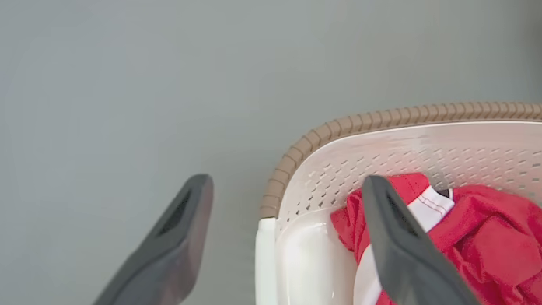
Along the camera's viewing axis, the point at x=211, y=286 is 32 centimeters out.
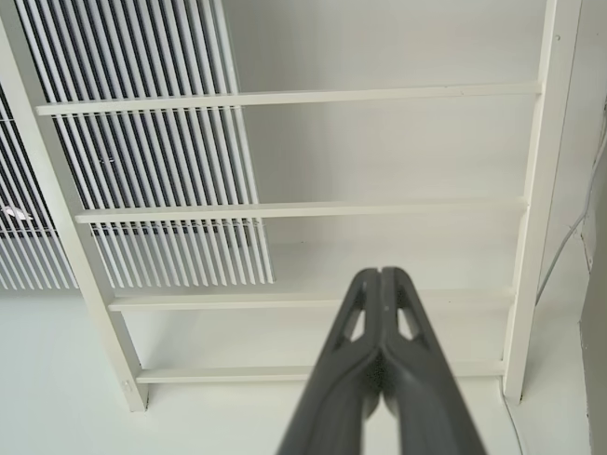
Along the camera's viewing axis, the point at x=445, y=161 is 98 centimeters out.
